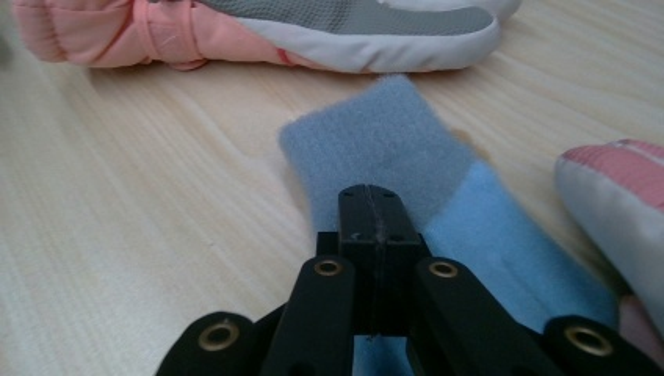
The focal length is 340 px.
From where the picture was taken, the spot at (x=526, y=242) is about 9.2 cm away.
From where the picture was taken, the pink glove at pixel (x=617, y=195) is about 7.6 cm away.
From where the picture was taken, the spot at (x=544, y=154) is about 13.0 cm away.
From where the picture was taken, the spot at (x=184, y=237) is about 11.8 cm away.
